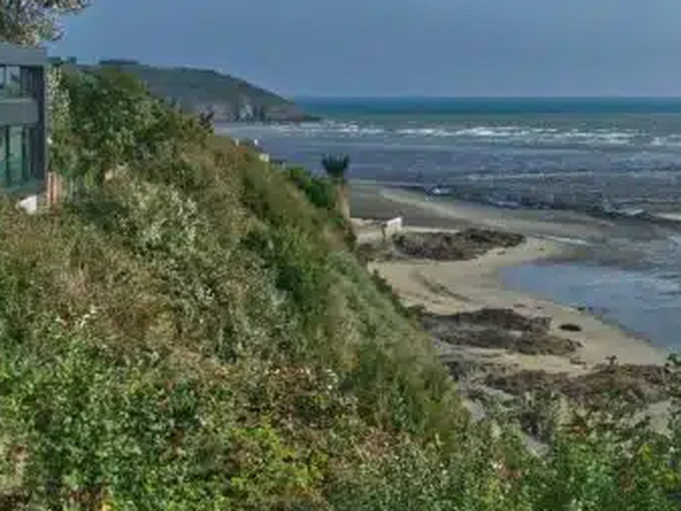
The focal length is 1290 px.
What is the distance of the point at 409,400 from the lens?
1647cm

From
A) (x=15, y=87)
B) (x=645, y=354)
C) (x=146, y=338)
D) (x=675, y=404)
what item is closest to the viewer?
(x=675, y=404)

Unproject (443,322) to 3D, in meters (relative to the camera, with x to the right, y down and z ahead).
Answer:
(2.52, 1.60, 31.21)

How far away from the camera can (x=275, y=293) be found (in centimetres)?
2030

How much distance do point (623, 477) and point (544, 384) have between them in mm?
16843

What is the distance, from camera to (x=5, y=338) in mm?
15371

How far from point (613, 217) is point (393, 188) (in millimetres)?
17899

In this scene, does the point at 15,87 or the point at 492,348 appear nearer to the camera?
the point at 492,348

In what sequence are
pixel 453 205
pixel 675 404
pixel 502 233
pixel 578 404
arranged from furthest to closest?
1. pixel 453 205
2. pixel 502 233
3. pixel 578 404
4. pixel 675 404

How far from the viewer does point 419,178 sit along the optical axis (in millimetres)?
79040

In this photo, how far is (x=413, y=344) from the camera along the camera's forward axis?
2451cm

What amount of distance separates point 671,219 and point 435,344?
29.5 meters

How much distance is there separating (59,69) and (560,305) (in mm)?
16309

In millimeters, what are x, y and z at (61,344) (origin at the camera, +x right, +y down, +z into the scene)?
(-2855, 900, 13812)

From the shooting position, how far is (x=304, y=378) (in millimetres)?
12585

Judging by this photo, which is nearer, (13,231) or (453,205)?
(13,231)

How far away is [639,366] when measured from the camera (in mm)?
25726

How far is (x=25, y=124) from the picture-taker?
3555 cm

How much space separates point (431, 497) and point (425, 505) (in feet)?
0.32

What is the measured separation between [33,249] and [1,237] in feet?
1.52

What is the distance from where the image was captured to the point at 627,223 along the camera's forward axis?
177 ft

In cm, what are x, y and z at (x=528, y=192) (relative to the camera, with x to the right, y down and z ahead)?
(1010, -335, 6827)

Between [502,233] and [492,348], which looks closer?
[492,348]
